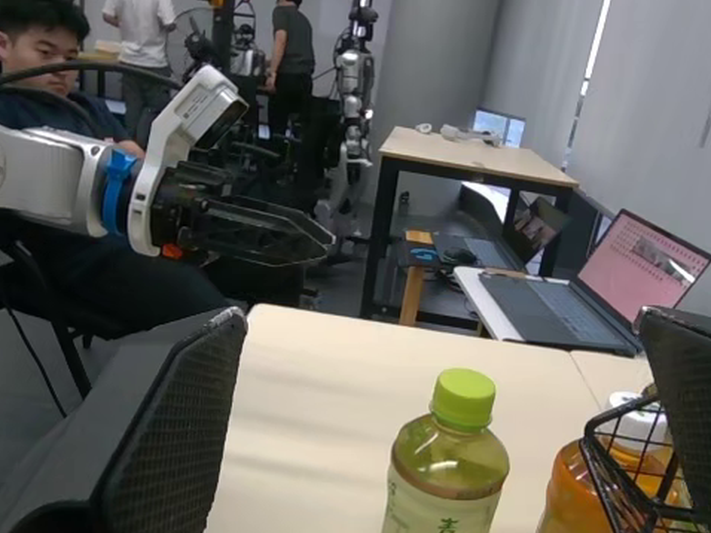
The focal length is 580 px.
**If a ripple spread out evenly in all directions from the camera, which object would it pass first, the bottle at (449, 468) or the laptop?**
The bottle

**If crop_x is updated from the green cap at (463, 398)'s center x to the laptop's center x, does the crop move toward the right or left?**
Right

**Between the green cap at (463, 398) and the laptop, which would min() with key set to pixel x return, the green cap at (463, 398) or the laptop?**
The green cap

**Measuring distance in pixels from the image's bottom edge, which of the laptop or the bottle at (449, 468) is closer?**
The bottle

**If the only one of the bottle at (449, 468) and the laptop left unmoved is the one nearest the lens, is the laptop left unmoved?**
No

